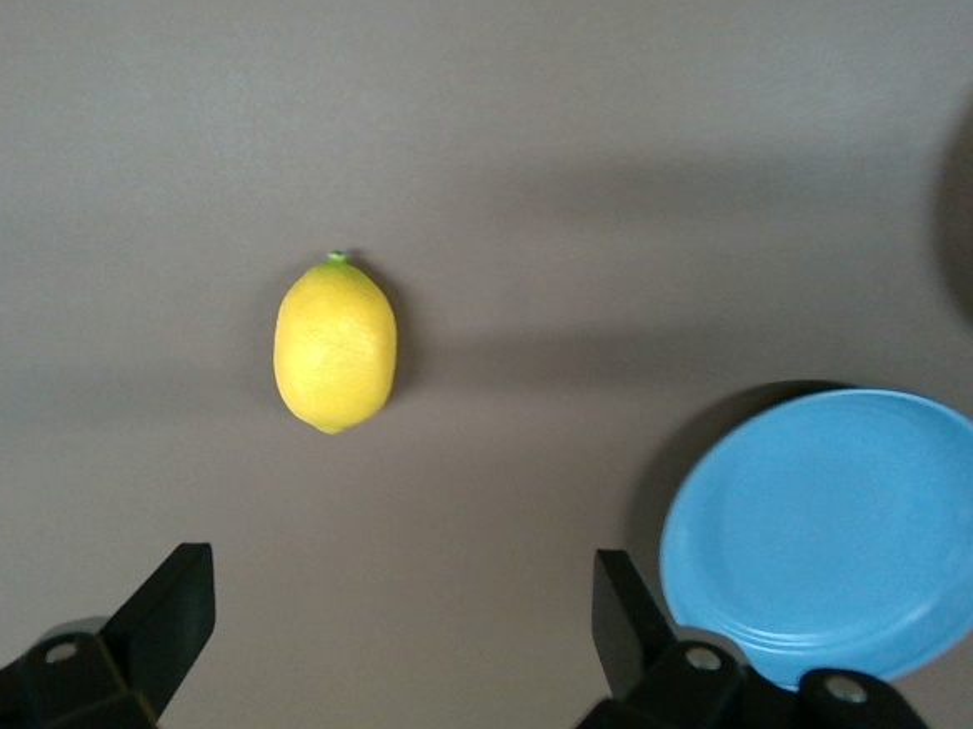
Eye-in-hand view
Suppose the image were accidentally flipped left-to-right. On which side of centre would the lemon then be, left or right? Right
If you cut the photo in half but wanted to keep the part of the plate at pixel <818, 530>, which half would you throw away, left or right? Left
